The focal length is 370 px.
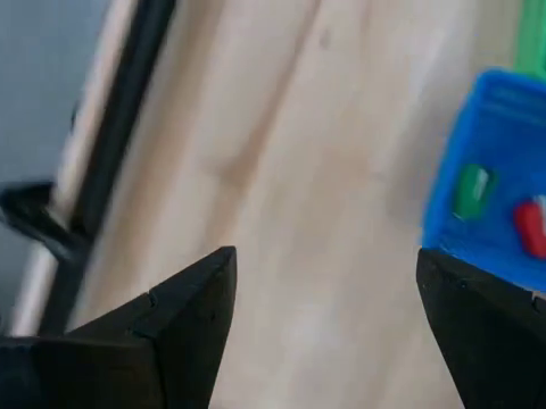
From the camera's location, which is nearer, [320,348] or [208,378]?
[208,378]

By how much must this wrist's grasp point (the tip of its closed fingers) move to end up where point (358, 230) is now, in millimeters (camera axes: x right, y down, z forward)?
(47, -1, 165)

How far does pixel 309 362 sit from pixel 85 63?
1166 mm

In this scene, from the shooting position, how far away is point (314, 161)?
0.271 metres

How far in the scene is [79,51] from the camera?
1.134 metres

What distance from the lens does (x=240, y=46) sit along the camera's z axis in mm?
266

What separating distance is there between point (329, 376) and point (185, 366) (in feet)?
0.830

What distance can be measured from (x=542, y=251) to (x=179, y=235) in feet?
0.863

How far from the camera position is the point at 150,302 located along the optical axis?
0.240 feet

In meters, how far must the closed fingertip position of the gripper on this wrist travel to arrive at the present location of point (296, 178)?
0.170

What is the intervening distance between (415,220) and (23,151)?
1.302 meters

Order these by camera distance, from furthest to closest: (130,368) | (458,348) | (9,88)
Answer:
(9,88)
(458,348)
(130,368)

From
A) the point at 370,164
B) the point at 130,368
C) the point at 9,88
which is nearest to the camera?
the point at 130,368

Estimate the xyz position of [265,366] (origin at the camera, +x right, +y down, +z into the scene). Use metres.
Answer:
(-0.006, 0.131, 0.297)

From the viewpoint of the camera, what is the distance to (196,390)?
2.98 inches

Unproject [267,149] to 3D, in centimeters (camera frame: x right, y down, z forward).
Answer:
(-0.3, -4.1, 27.3)

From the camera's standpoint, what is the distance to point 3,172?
1222 mm

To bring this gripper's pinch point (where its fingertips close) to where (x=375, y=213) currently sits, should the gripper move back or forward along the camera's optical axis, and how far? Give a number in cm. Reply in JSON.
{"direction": "forward", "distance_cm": 16.2}

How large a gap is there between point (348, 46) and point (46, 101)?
119.6 cm

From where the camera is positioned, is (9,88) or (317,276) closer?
(317,276)

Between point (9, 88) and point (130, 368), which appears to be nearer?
point (130, 368)

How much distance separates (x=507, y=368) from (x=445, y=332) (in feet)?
0.074

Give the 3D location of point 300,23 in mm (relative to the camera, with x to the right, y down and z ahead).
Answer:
(20, -128, 259)

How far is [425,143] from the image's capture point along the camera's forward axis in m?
0.259

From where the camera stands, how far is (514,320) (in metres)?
0.063

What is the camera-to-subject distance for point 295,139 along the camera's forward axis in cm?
27.0

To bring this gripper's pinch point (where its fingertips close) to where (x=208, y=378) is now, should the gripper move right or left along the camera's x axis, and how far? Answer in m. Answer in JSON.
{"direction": "left", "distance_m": 0.032}
